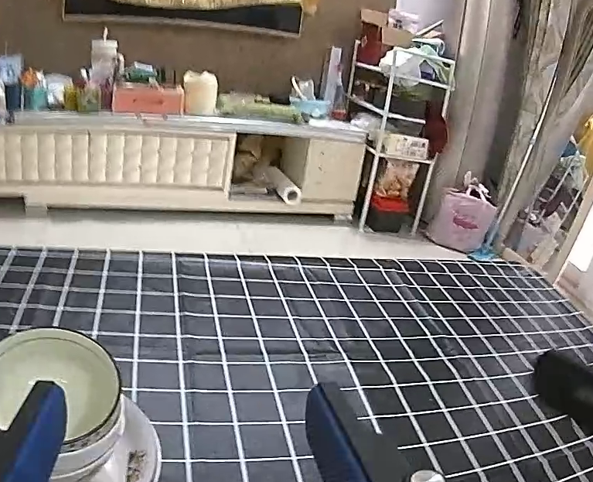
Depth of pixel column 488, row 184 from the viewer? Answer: 2.31 metres
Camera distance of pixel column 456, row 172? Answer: 2.17 metres
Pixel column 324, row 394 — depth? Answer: 0.12 metres
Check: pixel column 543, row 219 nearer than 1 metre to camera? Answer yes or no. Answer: no
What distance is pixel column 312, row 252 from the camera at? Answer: 1.86 metres
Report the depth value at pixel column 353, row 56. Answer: 2.20 metres
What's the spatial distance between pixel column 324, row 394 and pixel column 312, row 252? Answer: 1.75 metres
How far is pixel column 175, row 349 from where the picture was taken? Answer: 0.53 metres
